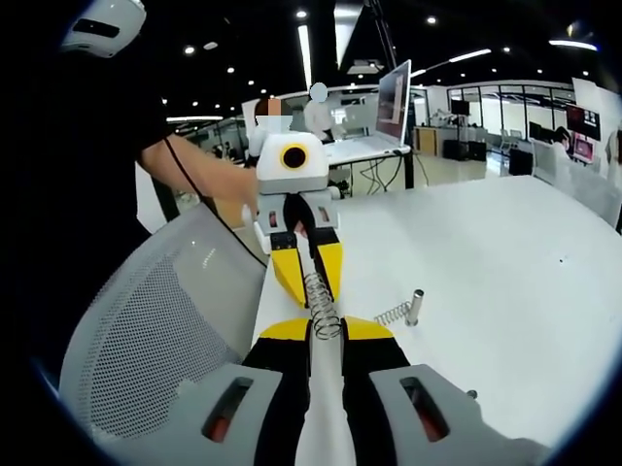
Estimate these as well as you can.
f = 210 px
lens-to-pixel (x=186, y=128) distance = 4.08 metres
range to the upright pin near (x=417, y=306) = 0.20 metres
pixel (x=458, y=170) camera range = 3.30 metres
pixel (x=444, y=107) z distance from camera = 4.20 metres
